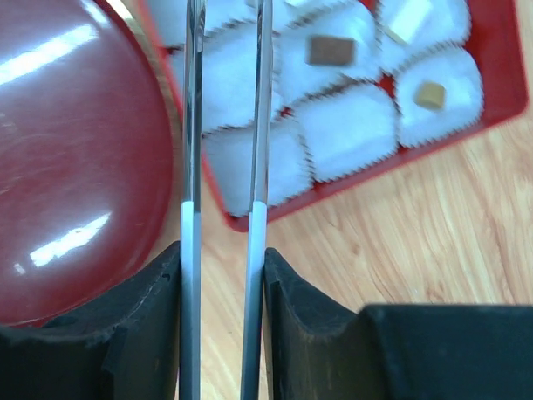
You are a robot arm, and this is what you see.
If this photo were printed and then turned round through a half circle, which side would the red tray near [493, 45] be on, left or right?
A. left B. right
A.

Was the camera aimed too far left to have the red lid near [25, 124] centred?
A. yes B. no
B.

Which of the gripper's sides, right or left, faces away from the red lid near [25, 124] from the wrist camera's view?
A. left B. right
B.

